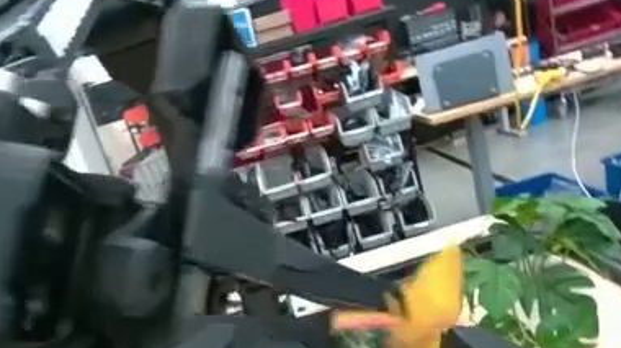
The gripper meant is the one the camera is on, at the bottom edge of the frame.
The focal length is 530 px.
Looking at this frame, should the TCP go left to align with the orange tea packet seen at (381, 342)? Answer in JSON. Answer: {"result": false}
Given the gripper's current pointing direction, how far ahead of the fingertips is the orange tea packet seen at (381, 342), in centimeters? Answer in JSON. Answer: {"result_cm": 4.0}
